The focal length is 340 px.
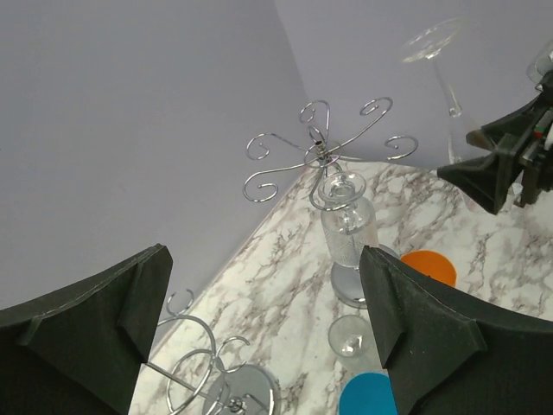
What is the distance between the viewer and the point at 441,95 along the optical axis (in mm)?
718

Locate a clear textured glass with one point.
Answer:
(346, 225)

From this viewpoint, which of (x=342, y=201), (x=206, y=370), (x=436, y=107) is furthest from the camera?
(x=436, y=107)

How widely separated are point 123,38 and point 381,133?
0.632 metres

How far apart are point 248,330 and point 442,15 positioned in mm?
714

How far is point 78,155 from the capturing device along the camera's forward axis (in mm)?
568

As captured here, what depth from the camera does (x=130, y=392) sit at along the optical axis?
4.42 inches

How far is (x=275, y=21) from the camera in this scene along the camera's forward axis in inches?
31.82

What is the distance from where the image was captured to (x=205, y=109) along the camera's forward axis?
728 millimetres

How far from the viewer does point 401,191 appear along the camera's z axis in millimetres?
817

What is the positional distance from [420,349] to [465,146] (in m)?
0.355

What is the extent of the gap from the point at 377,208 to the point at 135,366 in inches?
29.51

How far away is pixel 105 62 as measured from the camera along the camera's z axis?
0.566 metres

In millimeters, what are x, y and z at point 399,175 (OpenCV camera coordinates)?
(304, -90, 853)

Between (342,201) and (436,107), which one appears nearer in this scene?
(342,201)

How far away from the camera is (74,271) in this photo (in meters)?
0.608

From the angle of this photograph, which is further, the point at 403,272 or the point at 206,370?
the point at 206,370

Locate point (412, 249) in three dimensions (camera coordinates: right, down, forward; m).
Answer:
(0.275, 0.078, 0.698)
